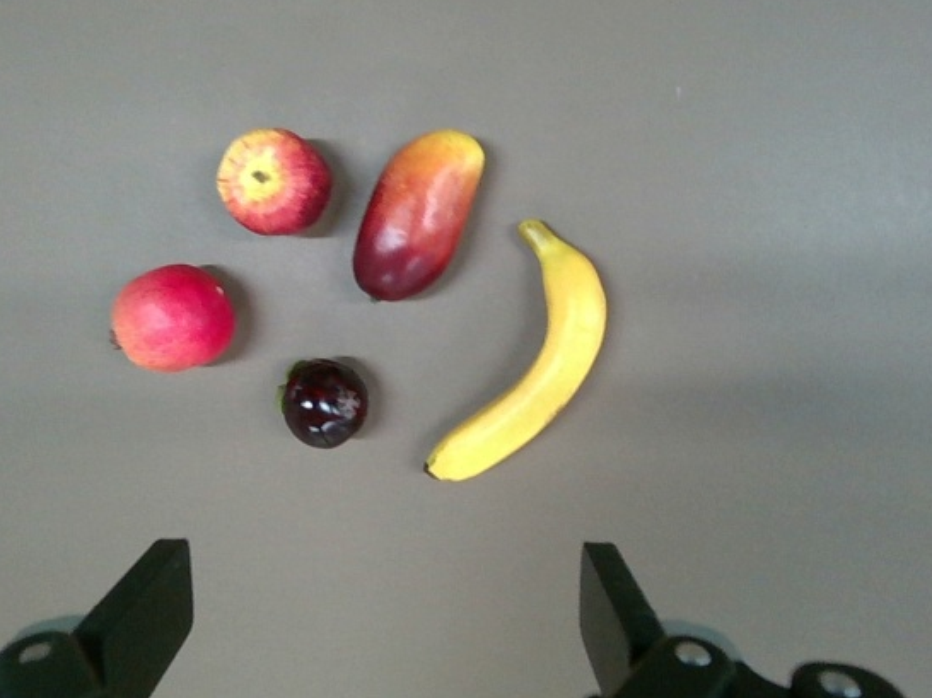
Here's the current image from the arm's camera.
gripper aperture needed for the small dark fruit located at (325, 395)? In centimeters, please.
Somewhere near 5.9 centimeters.
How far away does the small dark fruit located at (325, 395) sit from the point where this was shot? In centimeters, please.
About 44.2 centimeters.
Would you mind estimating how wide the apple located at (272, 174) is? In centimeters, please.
Looks like 7.1 centimeters.
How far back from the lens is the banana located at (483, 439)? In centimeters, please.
Its depth is about 44.6 centimeters.
